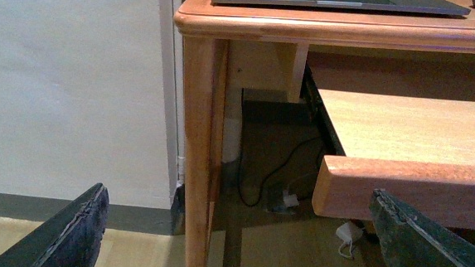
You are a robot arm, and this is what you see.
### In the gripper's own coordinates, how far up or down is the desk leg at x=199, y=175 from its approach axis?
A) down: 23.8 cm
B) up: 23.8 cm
A

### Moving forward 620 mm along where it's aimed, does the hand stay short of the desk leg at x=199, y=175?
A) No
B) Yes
A

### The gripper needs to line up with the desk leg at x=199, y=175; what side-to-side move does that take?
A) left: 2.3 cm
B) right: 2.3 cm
A

